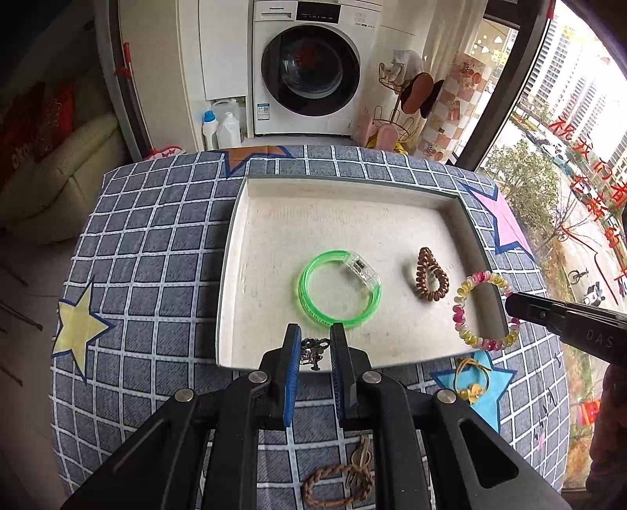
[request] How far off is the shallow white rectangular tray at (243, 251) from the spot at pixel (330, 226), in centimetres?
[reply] Straight line: 10.3 cm.
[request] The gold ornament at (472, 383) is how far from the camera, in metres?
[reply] About 0.201 m.
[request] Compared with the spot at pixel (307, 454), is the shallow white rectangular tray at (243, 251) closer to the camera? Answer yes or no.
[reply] no
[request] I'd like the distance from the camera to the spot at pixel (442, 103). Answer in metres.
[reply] It's roughly 0.718 m from the lens.
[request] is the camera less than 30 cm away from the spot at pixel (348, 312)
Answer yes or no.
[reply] yes
